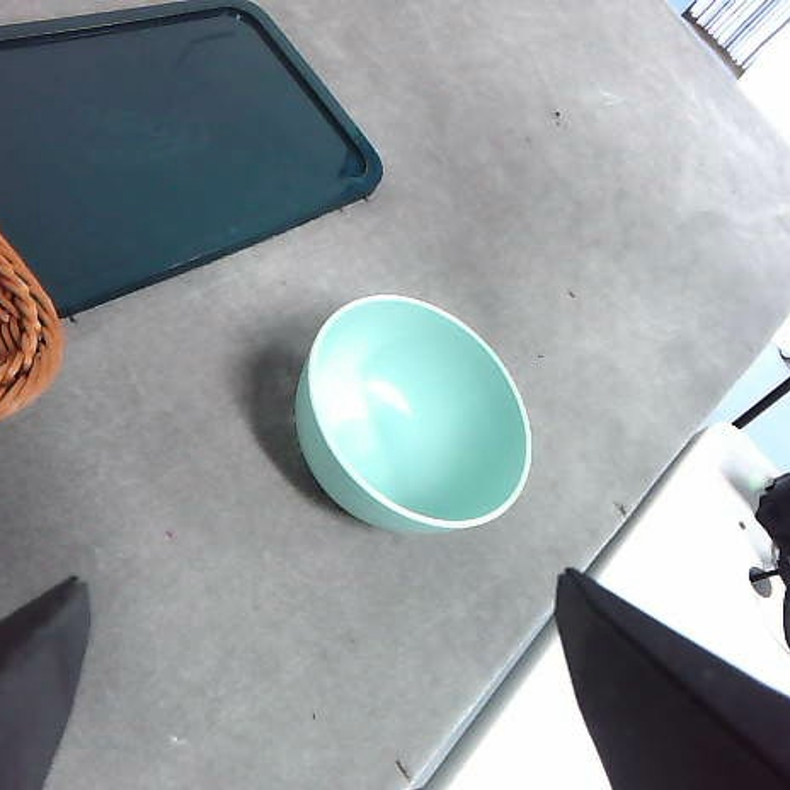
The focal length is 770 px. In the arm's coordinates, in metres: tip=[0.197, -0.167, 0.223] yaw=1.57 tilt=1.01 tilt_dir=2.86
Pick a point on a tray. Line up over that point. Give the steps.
Tray: pixel (111, 143)
Spot straight below the gripper: (108, 785)
Error right in the picture ≈ -0.047 m
Error up in the picture ≈ 0.303 m
Picture right, in the arm's axes = (cos(yaw), sin(yaw)) = (cos(1.57), sin(1.57)) = (0.001, 1.000)
Picture up, in the arm's axes = (-sin(yaw), cos(yaw)) = (-1.000, 0.001)
Move = error right · picture right + error up · picture up = -0.047 · (0.001, 1.000) + 0.303 · (-1.000, 0.001) = (-0.303, -0.047) m
New position = tip + move = (0.197, -0.167) + (-0.303, -0.047) = (-0.106, -0.214) m
Length of the move = √((-0.303)² + (-0.047)²) = 0.307 m
Lined up before moving (within 0.02 m)? 0.307 ≥ 0.02, so no
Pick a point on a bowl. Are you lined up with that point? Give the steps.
Bowl: pixel (416, 414)
Spot straight below the gripper: (108, 785)
Error right in the picture ≈ 0.135 m
Error up in the picture ≈ 0.185 m
Picture right, in the arm's axes = (cos(yaw), sin(yaw)) = (cos(1.57), sin(1.57)) = (0.001, 1.000)
Picture up, in the arm's axes = (-sin(yaw), cos(yaw)) = (-1.000, 0.001)
Move = error right · picture right + error up · picture up = 0.135 · (0.001, 1.000) + 0.185 · (-1.000, 0.001) = (-0.185, 0.135) m
New position = tip + move = (0.197, -0.167) + (-0.185, 0.135) = (0.012, -0.032) m
Length of the move = √((-0.185)² + 0.135²) = 0.229 m
Lined up (within 0.02 m)? 0.229 ≥ 0.02, so no
